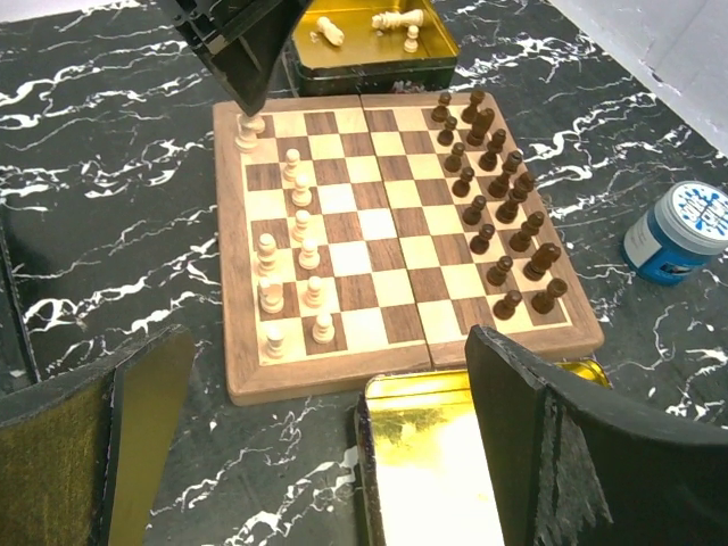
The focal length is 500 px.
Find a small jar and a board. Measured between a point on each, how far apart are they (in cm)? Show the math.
Small jar: at (691, 226), depth ~ 39.1 cm
Board: at (410, 295), depth ~ 38.2 cm
Gap in the image plane ~ 23.3 cm
Depth gap = 39.1 - 38.2 = 0.9 cm
Total distance = sqrt(gap in the image plane**2 + depth gap**2) = sqrt(23.3**2 + 0.9**2) = 23.3 cm
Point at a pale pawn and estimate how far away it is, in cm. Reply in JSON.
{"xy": [322, 330], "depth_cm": 34.5}
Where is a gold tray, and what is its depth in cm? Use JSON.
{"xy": [430, 503], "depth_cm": 32.7}
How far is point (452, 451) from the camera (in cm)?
34.5
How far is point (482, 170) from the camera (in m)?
0.46
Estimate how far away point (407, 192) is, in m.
0.43
